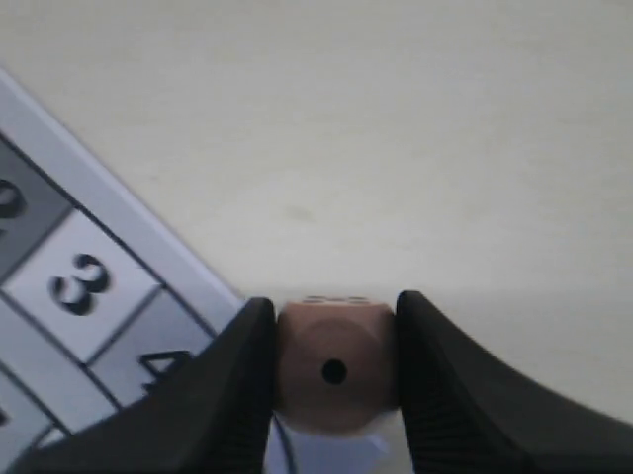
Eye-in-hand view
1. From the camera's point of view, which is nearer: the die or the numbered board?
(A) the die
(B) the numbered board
(A) the die
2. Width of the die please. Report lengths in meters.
0.020 meters.
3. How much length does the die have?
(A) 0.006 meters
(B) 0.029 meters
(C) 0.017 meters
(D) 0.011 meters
(B) 0.029 meters
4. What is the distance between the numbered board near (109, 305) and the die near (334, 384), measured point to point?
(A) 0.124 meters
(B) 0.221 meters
(A) 0.124 meters
